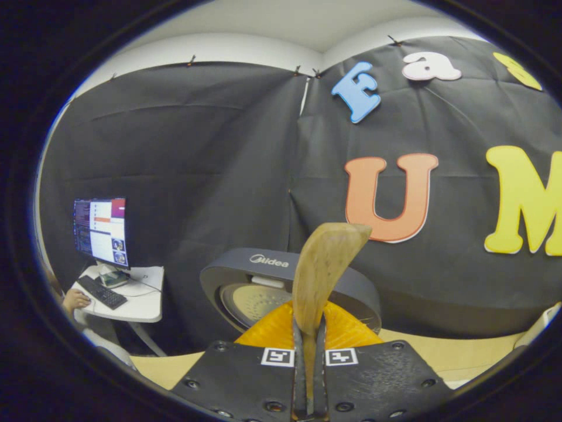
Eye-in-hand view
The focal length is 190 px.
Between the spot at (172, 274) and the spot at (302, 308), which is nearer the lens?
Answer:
The spot at (302, 308).
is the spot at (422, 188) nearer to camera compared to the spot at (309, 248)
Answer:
No.
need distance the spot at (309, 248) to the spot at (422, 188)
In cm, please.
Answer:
52.5 centimetres.
